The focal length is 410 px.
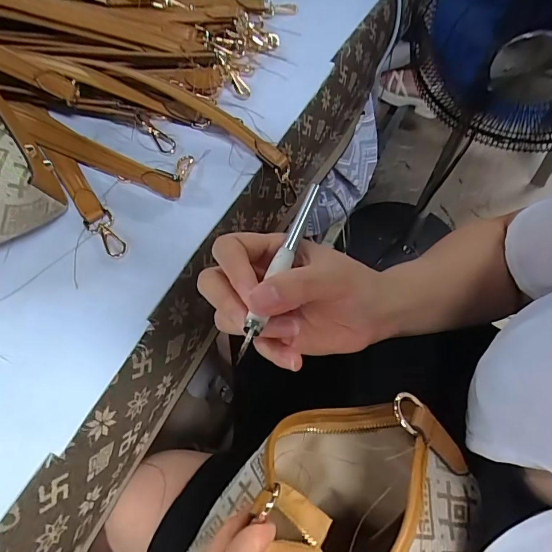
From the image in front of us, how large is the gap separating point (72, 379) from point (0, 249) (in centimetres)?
13.0

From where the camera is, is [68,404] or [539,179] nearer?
[68,404]

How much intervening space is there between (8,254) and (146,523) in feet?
0.819

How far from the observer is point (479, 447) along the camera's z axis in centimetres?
24.4

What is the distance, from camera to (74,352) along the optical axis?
0.286m

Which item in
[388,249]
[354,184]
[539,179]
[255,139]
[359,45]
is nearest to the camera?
[255,139]

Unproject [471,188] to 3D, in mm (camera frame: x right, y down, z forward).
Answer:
(608, -272, 1267)

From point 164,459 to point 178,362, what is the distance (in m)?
0.110

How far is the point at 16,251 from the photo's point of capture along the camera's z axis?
0.324 metres

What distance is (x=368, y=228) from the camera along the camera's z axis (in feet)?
3.655

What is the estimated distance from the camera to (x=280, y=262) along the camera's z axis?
234 millimetres

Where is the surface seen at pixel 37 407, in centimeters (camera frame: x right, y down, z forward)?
(-15.7, 8.7, 26.9)

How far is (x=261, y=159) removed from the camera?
14.39 inches

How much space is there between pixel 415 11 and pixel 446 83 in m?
0.110

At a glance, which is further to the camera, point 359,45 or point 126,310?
point 359,45

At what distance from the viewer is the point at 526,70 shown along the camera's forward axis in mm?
510

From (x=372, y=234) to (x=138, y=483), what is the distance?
0.887 meters

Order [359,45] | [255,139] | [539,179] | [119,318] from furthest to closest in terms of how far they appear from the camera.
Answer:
[539,179] > [359,45] > [255,139] > [119,318]

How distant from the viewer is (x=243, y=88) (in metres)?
0.411

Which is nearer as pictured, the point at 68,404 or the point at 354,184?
the point at 68,404

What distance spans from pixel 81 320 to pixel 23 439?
0.082 meters

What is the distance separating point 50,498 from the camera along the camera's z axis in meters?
0.259

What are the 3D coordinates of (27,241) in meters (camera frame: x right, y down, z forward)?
(-0.201, -0.028, 0.329)
